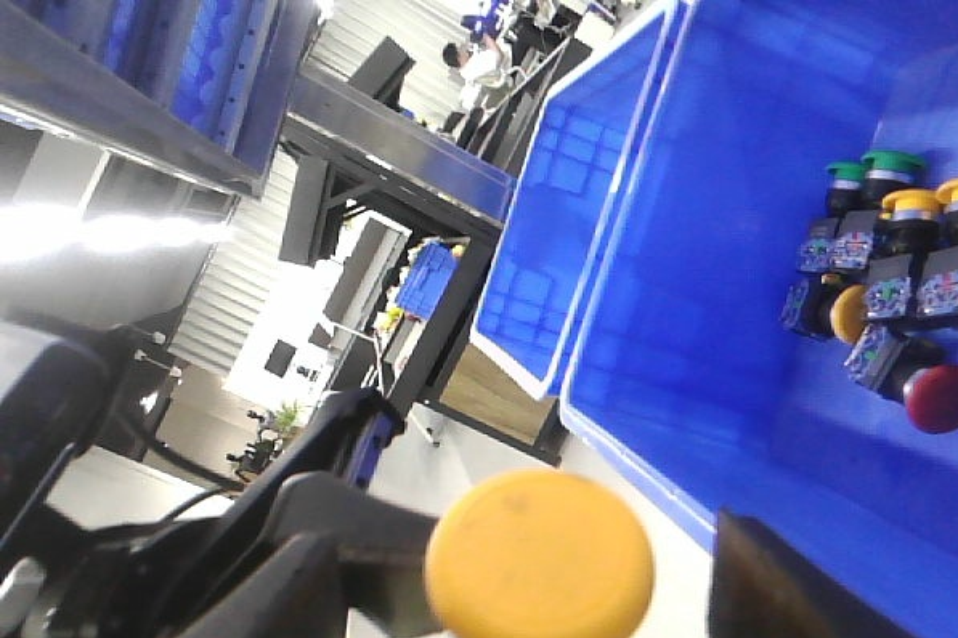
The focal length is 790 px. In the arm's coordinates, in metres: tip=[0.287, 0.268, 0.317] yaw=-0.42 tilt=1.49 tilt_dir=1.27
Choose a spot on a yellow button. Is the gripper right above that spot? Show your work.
Yellow button: pixel (539, 560)
Going straight down, the gripper lands at: (602, 618)
Error right in the image ≈ -0.004 m
Error up in the image ≈ 0.011 m
Image right, in the arm's axes = (cos(yaw), sin(yaw)) = (cos(-0.42), sin(-0.42)) = (0.913, -0.408)
Image up, in the arm's axes = (-sin(yaw), cos(yaw)) = (0.408, 0.913)
Move = error right × image right + error up × image up = -0.004 × (0.913, -0.408) + 0.011 × (0.408, 0.913) = (0.001, 0.012) m
New position = tip + move = (0.287, 0.268) + (0.001, 0.012) = (0.288, 0.280) m
Distance to move = √(0.001² + 0.012²) = 0.012 m
Lined up (within 0.02 m)? 0.012 < 0.02, so yes
